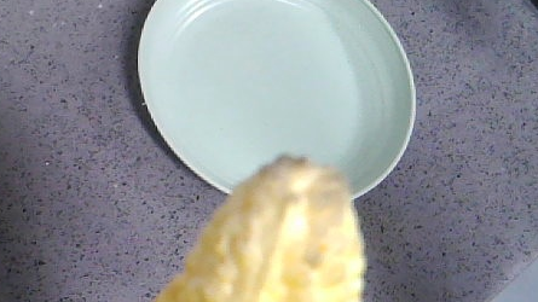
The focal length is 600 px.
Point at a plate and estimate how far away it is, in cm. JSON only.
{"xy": [266, 58], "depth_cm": 43.7}
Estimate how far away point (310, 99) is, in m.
0.435
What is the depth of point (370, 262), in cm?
40.9
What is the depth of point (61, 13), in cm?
41.9
